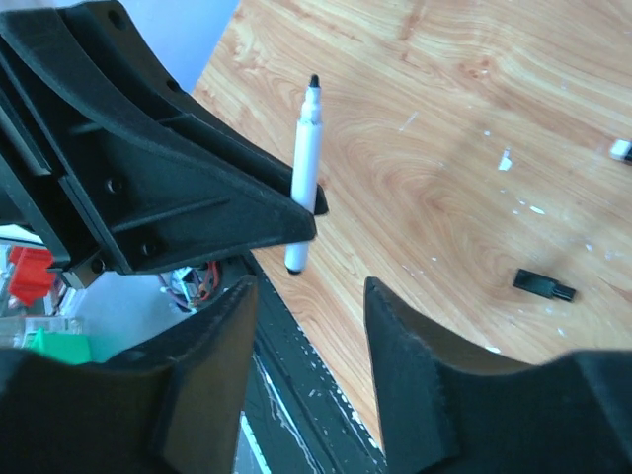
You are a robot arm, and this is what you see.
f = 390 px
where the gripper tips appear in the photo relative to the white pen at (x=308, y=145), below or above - below
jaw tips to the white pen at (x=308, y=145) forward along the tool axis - 2.9 cm
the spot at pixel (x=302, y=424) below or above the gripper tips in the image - below
